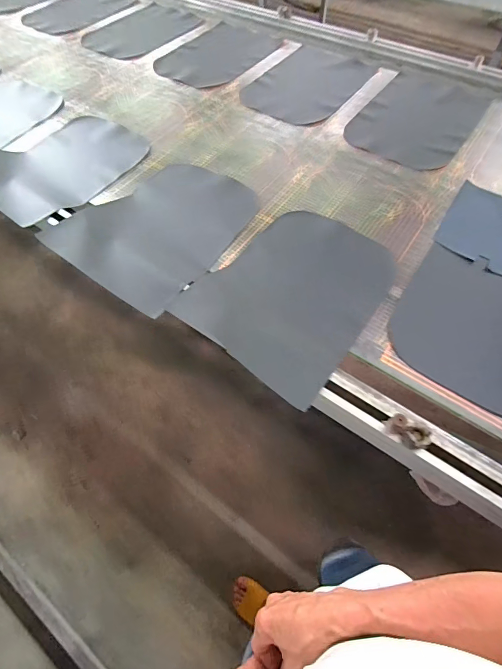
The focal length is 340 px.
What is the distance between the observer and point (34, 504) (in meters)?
1.175

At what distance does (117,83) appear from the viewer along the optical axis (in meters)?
1.120

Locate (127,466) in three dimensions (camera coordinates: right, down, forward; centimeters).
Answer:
(-45.7, 48.7, 126.2)

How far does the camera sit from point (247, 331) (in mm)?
633

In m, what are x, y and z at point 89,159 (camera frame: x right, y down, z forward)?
(-0.439, -0.476, 0.928)

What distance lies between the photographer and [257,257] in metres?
0.766

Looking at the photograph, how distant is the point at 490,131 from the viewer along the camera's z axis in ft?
3.207

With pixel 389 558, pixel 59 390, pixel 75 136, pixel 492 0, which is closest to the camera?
pixel 75 136

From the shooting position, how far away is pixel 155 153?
0.960 metres

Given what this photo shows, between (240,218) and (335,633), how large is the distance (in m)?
0.769

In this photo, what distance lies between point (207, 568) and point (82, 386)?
791 millimetres

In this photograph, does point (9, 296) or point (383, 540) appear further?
point (9, 296)

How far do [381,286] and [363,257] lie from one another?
81 mm

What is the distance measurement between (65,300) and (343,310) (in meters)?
1.252

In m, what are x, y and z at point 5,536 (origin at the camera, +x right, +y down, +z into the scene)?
(-0.803, 0.659, 1.118)

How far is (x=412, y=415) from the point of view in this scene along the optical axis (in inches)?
23.56

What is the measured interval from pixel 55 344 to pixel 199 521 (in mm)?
901

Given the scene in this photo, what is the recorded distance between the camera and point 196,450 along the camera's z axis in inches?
51.36

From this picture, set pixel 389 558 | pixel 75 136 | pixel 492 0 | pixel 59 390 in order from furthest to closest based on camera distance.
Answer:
pixel 492 0, pixel 59 390, pixel 389 558, pixel 75 136

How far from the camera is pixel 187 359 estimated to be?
1.374m

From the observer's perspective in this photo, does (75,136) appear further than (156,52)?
No

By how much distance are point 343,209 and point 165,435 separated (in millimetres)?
1000

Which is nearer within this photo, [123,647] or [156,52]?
[123,647]
